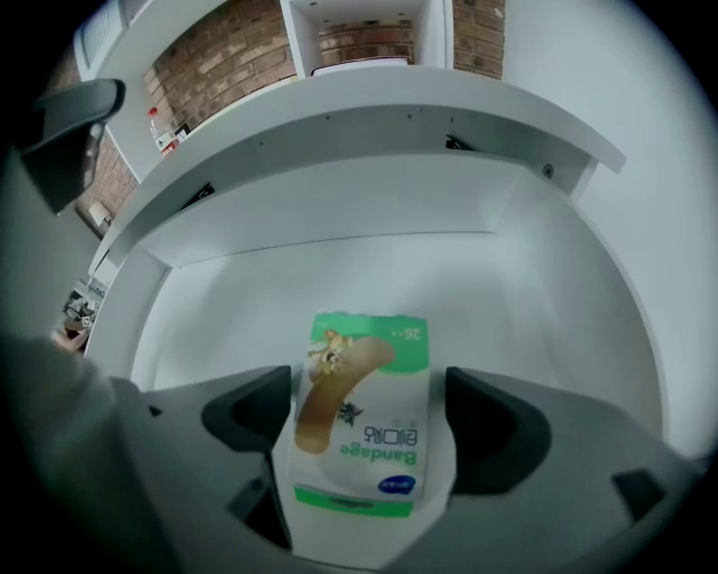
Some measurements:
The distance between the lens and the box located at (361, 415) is 0.075 m.
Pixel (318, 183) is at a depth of 0.115 m.
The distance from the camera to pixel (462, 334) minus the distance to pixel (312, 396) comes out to 0.025 m.
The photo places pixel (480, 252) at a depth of 0.141 m.
